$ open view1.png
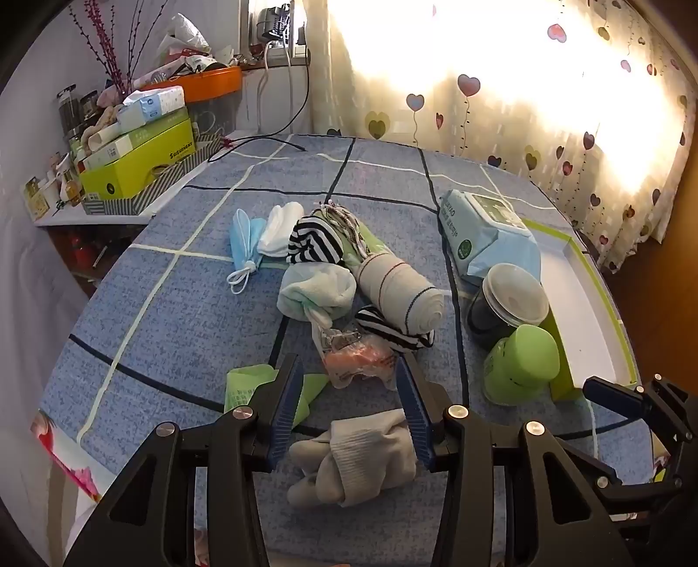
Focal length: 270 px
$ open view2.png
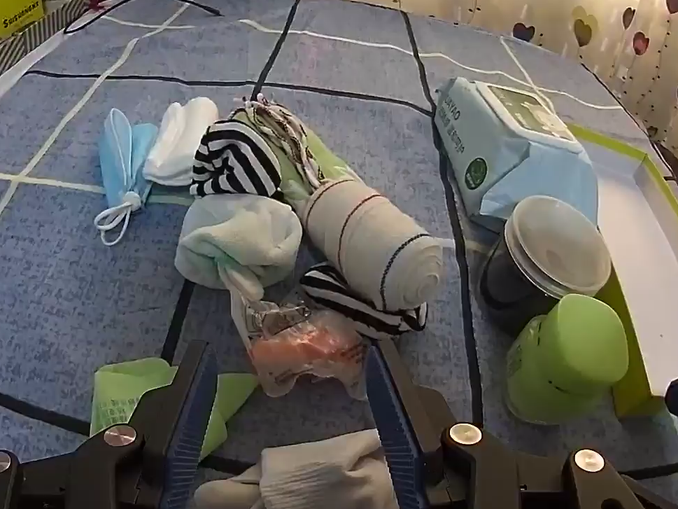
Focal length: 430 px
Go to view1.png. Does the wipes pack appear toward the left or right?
right

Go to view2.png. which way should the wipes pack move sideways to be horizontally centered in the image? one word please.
left

